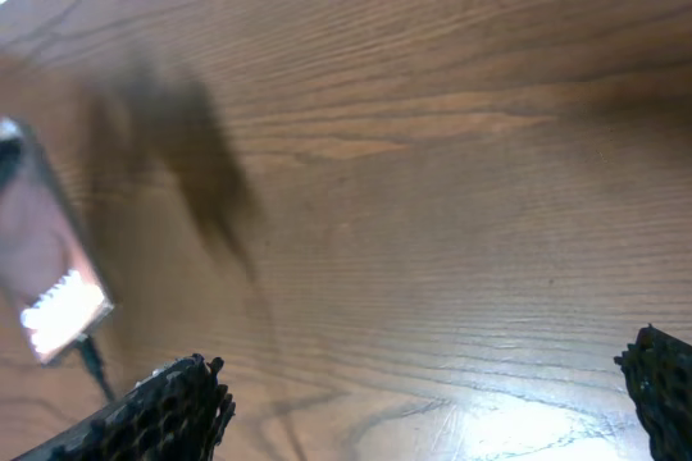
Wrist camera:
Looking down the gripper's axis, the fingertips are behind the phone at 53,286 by 16.2 cm.
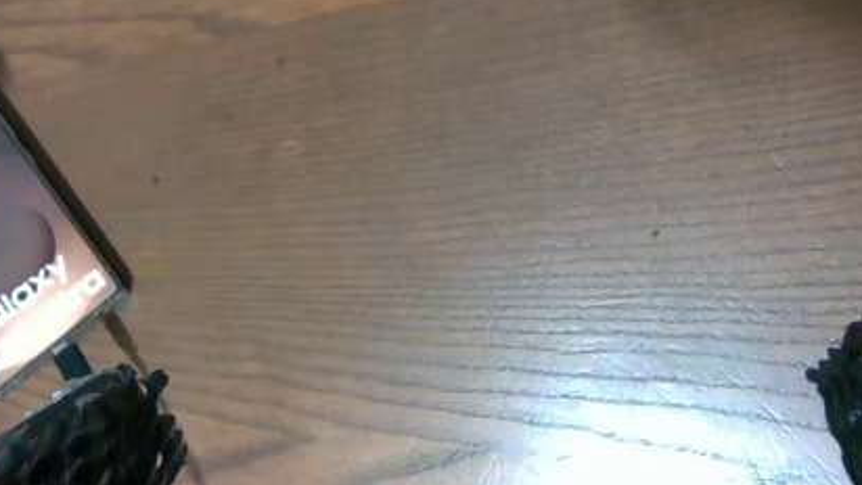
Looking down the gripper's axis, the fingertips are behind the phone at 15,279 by 21.0 cm.
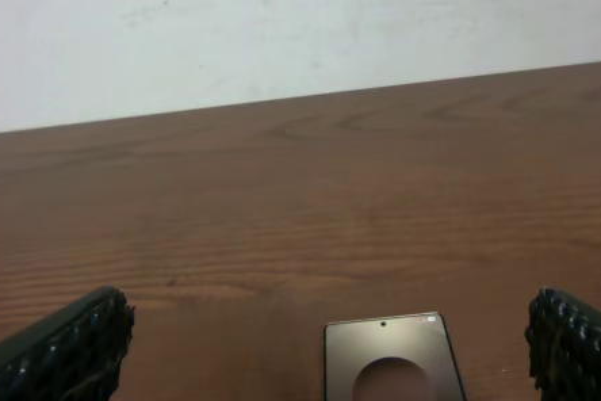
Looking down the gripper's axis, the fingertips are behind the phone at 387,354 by 10.9 cm.
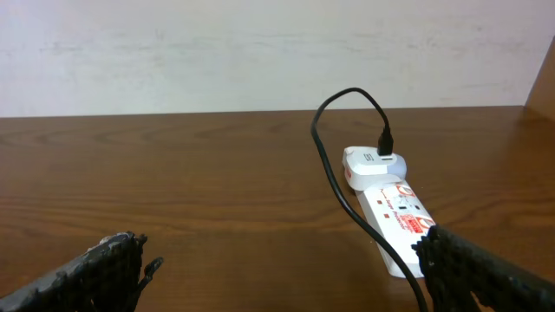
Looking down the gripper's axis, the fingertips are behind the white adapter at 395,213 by 17.7 cm.
